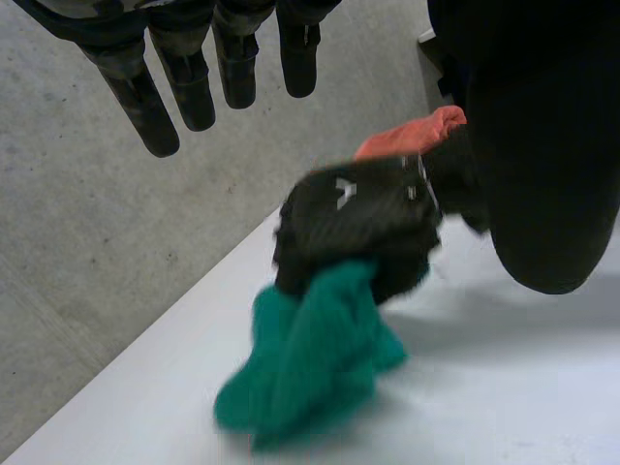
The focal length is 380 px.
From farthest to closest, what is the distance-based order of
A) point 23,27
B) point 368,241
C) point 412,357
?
1. point 23,27
2. point 412,357
3. point 368,241

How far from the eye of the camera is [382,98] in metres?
1.35

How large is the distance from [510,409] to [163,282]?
616mm

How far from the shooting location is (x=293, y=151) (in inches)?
39.51

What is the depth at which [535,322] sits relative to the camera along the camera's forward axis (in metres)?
0.32

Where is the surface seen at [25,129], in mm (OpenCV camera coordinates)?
(-435, -162, 574)

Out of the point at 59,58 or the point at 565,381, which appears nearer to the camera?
the point at 565,381

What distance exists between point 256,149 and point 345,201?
688mm

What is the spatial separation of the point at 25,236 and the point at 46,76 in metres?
0.26

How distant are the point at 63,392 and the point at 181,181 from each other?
0.41m

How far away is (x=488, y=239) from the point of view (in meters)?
0.44

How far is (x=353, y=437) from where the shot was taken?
30.2cm

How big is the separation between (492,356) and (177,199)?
0.63 meters

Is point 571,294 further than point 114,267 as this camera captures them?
No

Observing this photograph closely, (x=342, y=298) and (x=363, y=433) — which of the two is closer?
(x=342, y=298)

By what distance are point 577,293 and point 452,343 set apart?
0.11m

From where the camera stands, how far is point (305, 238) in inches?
10.04

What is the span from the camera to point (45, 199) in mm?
586

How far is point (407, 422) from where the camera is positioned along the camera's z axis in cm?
29.1

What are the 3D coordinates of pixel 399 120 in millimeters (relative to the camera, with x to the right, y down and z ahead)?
(337, -438, 1443)

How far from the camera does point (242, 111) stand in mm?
885

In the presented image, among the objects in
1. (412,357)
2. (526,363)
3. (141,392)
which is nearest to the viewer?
(526,363)

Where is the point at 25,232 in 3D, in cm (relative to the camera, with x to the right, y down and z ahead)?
(-42.7, -0.4, 56.5)
